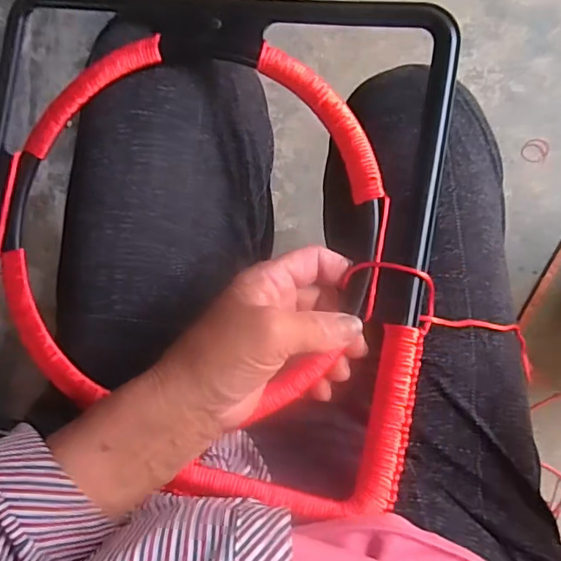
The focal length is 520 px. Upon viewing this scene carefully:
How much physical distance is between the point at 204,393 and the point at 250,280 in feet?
0.228

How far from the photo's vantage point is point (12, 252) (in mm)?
372

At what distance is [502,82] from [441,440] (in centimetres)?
63.4

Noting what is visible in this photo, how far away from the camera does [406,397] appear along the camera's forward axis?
11.84 inches

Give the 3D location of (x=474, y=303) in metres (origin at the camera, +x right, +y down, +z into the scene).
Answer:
(0.137, 0.016, 0.363)

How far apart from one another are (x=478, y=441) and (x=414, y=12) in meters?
0.284

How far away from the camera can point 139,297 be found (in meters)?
0.351

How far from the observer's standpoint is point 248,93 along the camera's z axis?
403 mm

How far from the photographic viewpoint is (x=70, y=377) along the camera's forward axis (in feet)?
1.145

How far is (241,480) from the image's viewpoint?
0.315 m

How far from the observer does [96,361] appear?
0.342 meters

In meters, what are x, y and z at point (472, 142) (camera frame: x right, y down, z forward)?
(0.150, -0.107, 0.405)

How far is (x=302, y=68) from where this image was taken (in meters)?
0.342

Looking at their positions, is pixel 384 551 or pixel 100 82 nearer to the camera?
pixel 384 551

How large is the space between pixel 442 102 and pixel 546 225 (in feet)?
1.743

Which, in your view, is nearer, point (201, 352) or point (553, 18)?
point (201, 352)

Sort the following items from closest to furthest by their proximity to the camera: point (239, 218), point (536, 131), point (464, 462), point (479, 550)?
point (479, 550)
point (464, 462)
point (239, 218)
point (536, 131)

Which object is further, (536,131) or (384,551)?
(536,131)

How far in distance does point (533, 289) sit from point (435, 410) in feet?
1.597

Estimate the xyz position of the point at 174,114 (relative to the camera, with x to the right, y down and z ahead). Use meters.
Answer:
(-0.074, -0.116, 0.365)

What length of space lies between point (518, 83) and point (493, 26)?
0.094 meters

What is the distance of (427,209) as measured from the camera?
0.315 m

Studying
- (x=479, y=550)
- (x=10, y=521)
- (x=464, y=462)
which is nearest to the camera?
(x=10, y=521)
